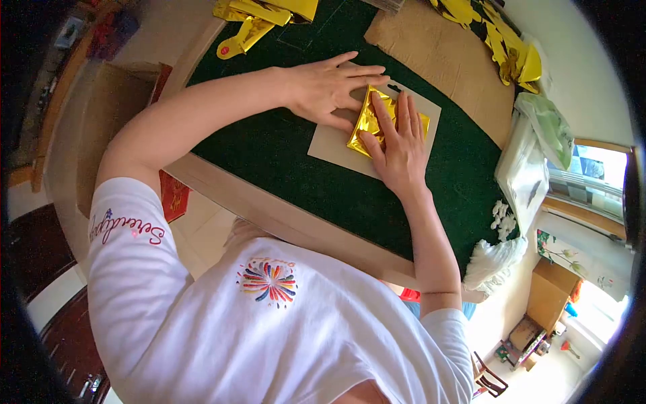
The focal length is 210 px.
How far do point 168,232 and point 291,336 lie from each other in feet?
0.48

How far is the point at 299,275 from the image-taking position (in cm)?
22.6

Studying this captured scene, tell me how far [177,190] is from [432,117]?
639 millimetres

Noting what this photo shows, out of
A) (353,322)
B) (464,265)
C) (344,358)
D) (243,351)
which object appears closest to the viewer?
(243,351)

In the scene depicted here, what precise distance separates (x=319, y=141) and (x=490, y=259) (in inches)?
17.18

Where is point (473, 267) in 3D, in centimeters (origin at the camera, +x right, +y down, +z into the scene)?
(33.1, 15.2, 35.5)

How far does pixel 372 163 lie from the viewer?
0.963 feet

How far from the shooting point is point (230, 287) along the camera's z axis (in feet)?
0.52

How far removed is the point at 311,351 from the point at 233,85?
29.7 cm

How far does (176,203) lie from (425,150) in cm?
62.8

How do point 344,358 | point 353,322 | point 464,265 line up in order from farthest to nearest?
point 464,265, point 353,322, point 344,358

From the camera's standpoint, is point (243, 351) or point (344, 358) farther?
point (344, 358)

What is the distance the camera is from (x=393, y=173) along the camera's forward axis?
277mm

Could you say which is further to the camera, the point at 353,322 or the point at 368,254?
the point at 368,254

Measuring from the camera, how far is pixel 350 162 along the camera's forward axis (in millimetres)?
294

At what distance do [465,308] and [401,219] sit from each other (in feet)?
2.59

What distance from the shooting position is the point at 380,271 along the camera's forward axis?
1.075 feet

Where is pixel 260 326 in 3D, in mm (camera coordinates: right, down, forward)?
(-52, 103, 138)

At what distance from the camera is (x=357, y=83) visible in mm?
259

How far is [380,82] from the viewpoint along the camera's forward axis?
272mm

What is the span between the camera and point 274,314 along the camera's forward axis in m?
0.16

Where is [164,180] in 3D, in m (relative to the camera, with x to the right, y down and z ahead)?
(-0.422, -0.050, 0.421)
